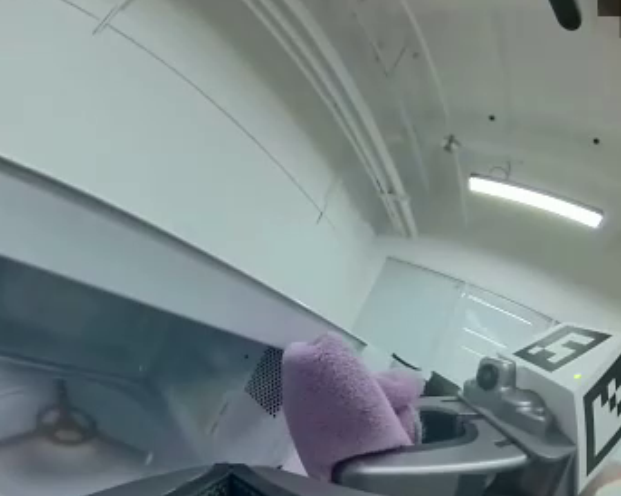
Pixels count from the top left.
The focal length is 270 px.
Is the camera closer to the spot at (180,196) than to the spot at (460,268)? yes
How far is it from the spot at (460,268) over to the spot at (283,261)? roughly 2.3 m
I'd like the distance from the camera to the spot at (442,487). roughly 0.1 m
Which has the larger depth value, the spot at (283,261) or the spot at (49,382)? the spot at (283,261)
